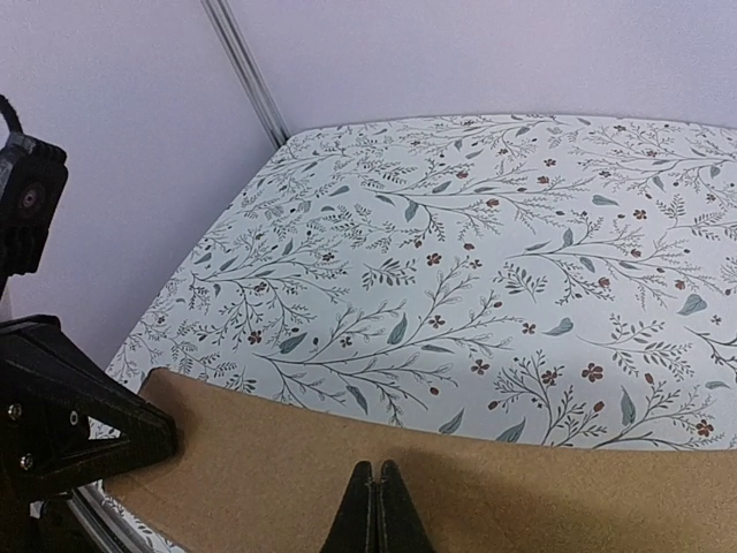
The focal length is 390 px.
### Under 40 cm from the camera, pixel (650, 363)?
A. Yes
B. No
A.

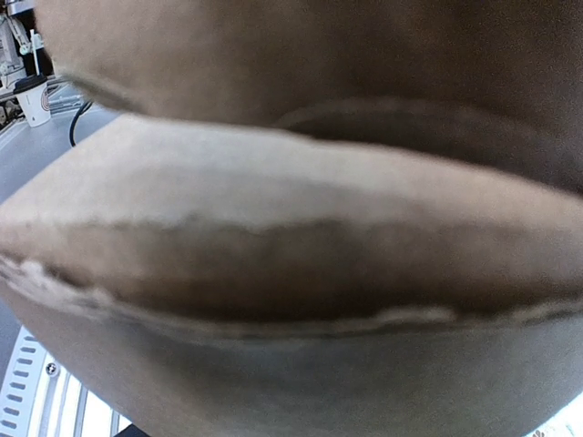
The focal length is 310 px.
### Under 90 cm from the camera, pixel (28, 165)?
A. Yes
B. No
A.

